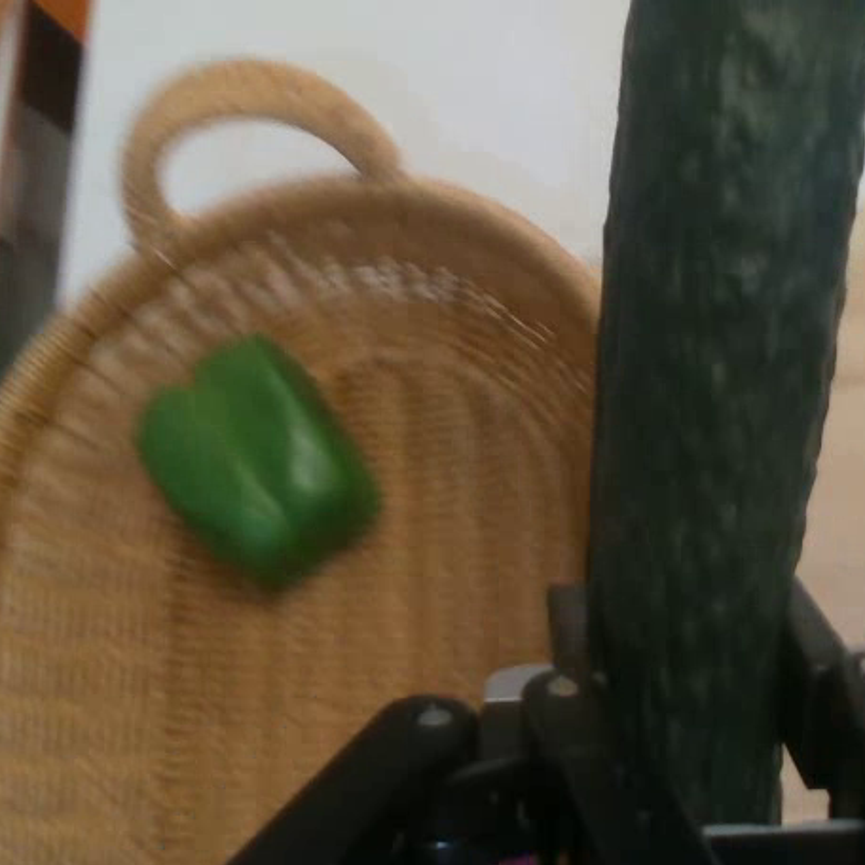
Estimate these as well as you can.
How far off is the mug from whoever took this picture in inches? Not in view.
Can the camera see the pepper right now? Yes.
